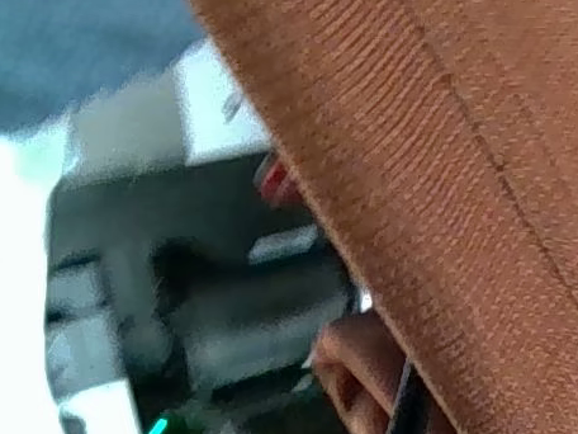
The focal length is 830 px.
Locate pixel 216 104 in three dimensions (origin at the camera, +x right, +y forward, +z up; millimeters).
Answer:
(-38, 487, 62)

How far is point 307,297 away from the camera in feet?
1.92

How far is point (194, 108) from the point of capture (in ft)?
1.59

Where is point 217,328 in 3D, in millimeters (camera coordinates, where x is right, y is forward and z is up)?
(-48, 588, -79)

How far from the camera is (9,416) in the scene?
1.724 ft

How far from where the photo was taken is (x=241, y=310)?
583 millimetres

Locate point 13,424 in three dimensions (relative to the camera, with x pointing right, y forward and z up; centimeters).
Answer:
(-16.8, 52.9, -12.9)

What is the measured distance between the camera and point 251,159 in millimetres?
517

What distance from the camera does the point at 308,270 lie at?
0.58m

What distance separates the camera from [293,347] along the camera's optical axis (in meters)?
0.61

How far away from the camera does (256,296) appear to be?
1.899ft

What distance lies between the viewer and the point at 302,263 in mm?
574
